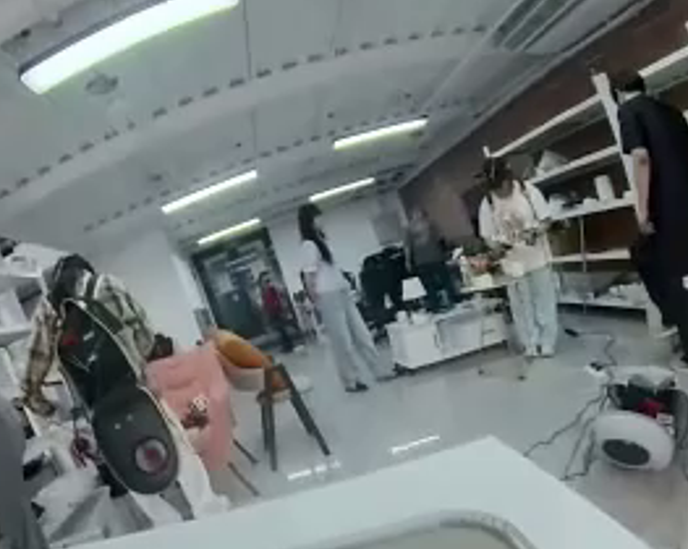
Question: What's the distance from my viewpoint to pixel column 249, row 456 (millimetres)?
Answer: 2308 millimetres

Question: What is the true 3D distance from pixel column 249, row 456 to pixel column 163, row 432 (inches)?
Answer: 44.1 inches

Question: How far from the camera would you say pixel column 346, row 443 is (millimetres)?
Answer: 2314 millimetres

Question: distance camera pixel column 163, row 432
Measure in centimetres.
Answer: 134.1 centimetres

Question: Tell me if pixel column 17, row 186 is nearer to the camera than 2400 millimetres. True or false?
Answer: false

